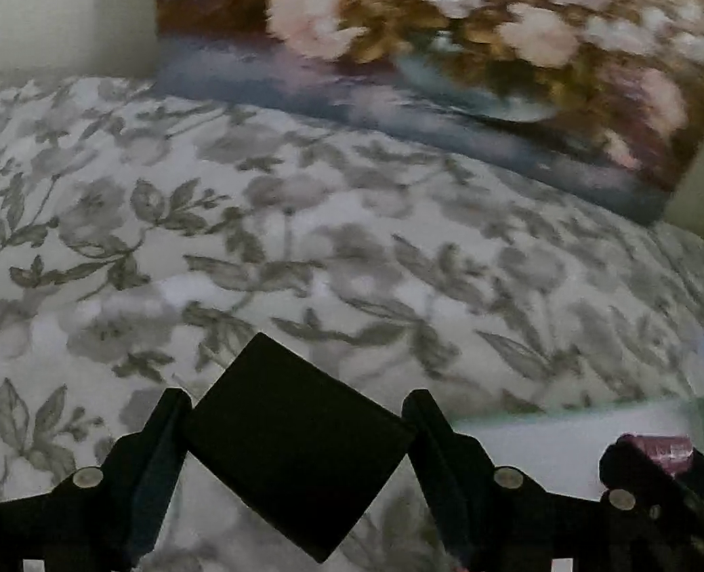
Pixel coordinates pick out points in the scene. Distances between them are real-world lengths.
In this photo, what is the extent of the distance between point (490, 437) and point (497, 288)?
118mm

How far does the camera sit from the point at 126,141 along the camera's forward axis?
31.8 centimetres

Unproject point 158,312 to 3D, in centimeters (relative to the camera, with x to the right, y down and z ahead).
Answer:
(-12.0, 1.7, 23.9)

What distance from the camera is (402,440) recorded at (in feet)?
0.306

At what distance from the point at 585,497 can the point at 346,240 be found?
0.841 ft

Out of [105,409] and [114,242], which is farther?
[114,242]

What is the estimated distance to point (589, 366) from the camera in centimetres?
29.0

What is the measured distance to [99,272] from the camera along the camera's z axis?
0.246 metres

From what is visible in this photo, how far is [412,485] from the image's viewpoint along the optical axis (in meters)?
0.220

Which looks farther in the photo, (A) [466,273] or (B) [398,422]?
(A) [466,273]

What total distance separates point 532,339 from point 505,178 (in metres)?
0.176

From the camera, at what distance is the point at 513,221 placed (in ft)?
1.167

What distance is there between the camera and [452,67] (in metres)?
0.330

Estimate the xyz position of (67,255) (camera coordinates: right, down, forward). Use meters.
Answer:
(-0.203, -0.023, 0.248)

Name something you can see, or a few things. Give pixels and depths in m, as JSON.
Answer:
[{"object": "black charger", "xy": [299, 445], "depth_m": 0.092}]

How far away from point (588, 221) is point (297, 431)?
408 millimetres

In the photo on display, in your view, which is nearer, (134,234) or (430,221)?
(134,234)

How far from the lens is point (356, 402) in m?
0.098
